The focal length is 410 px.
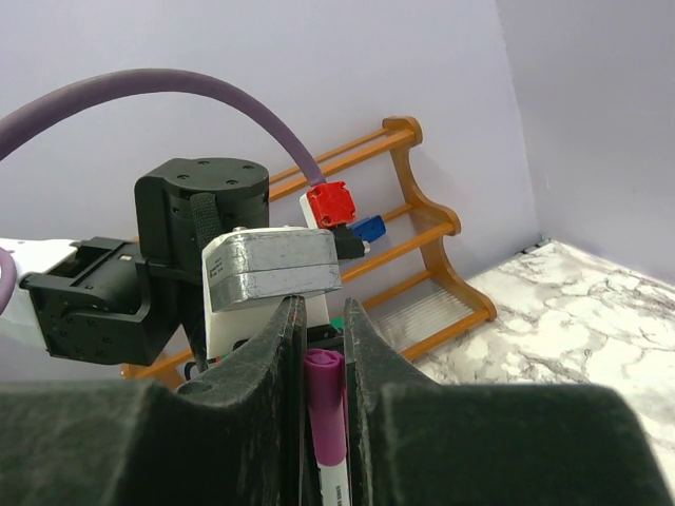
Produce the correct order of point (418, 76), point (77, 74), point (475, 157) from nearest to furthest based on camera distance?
point (77, 74)
point (418, 76)
point (475, 157)

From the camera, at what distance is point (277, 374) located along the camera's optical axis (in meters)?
0.082

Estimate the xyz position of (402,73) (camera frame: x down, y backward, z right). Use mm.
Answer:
(-286, -645, 96)

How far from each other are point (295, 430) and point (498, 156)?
730 mm

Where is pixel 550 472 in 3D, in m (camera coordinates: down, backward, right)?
(0.015, -0.029, 0.015)

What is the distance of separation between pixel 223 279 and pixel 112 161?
0.542 metres

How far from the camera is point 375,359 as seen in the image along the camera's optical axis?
0.290 feet

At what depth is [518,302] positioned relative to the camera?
2.070 feet

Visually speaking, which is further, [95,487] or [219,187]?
[219,187]

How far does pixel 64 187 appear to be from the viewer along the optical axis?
1.883 feet

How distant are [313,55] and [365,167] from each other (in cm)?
18.2

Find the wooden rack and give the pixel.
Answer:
[422, 221]

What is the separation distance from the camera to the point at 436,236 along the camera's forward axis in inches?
23.24

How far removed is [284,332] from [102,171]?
1.933 ft

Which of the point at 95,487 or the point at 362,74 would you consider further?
the point at 362,74

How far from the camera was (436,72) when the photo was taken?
2.157ft

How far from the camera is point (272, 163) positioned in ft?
2.090

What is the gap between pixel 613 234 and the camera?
627mm
